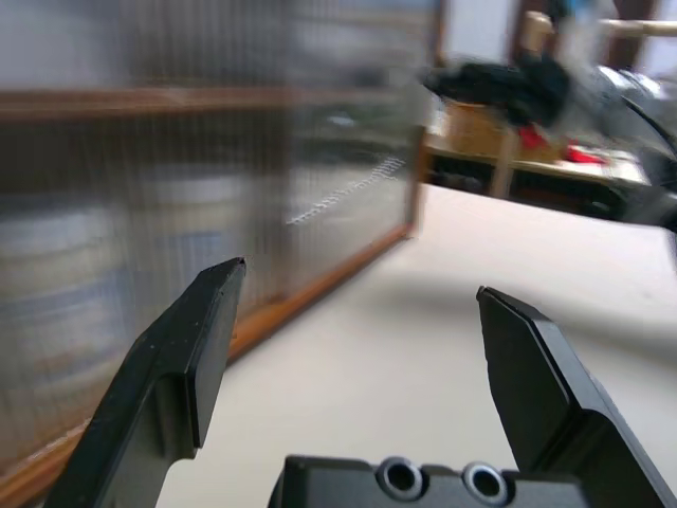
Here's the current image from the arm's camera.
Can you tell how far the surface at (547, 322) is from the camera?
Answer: 3.4 in.
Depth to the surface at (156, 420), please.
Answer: 2.6 in.
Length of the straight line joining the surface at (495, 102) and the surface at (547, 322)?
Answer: 12.6 in.
